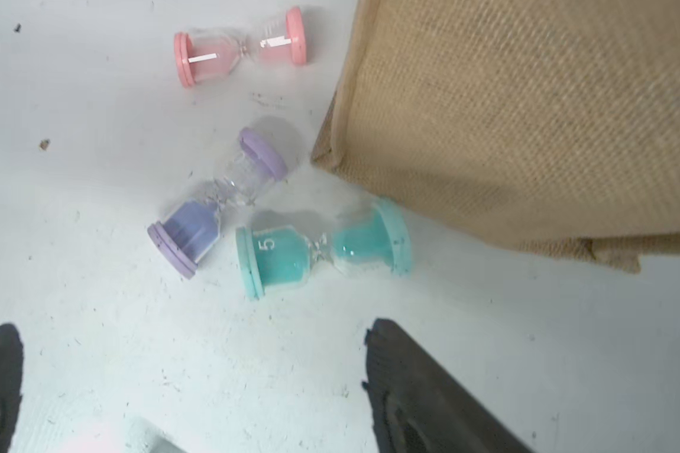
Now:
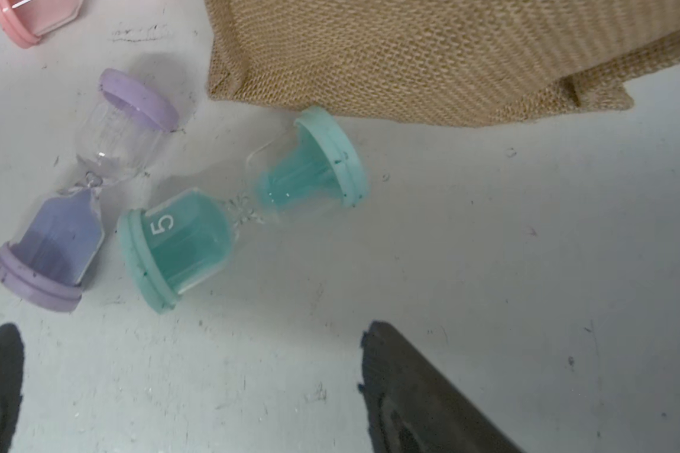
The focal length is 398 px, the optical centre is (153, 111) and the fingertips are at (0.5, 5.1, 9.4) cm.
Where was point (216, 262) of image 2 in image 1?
[295, 280]
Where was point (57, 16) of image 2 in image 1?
[214, 72]
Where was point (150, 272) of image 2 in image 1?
[253, 272]
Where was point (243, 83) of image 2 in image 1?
[340, 163]
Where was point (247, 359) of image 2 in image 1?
[297, 352]
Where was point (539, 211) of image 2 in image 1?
[541, 325]
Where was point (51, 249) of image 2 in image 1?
[185, 235]
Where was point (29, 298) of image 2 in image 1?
[171, 261]
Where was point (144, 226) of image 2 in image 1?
[254, 241]
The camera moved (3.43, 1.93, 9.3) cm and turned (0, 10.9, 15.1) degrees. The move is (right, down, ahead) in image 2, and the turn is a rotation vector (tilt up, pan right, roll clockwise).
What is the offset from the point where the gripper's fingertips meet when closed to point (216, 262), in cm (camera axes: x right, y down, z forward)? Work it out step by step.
In image 1: (295, 280)
Lens distortion: small, but non-square pixels can throw off triangulation
Depth by eye ≈ 16.2 cm
Right of the camera ≈ 2.5 cm
Down from the camera ≈ 5.7 cm
From the fingertips = (right, down, depth) - fingertips = (2.5, 5.7, 16.2) - (0.5, 5.1, 9.4) = (2.0, 0.6, 6.8) cm
Between the fingers? no
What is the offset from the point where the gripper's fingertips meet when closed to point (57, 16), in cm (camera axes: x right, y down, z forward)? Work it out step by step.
In image 1: (214, 72)
Lens distortion: small
Corrected for the turn = (214, 72) rotated by (0, -10.9, -15.1) degrees = (127, 68)
Parallax in x = 127 - 57 = 70 px
Pixels from centre = 127 - 153 = -26 px
Depth = (focal length * move right - pixels from centre * move ahead) / parallax = (398 * 3.43 - (-26) * 9.3) / 70 = (1365.14 - (-241.8)) / 70 = 1606.94 / 70 = 23.0 cm
Right of the camera ≈ -5.6 cm
Down from the camera ≈ -5.2 cm
From the fingertips = (right, down, depth) - fingertips = (-5.6, -5.2, 23.0) - (0.5, 5.1, 9.4) = (-6.1, -10.3, 13.6) cm
Between the fingers? no
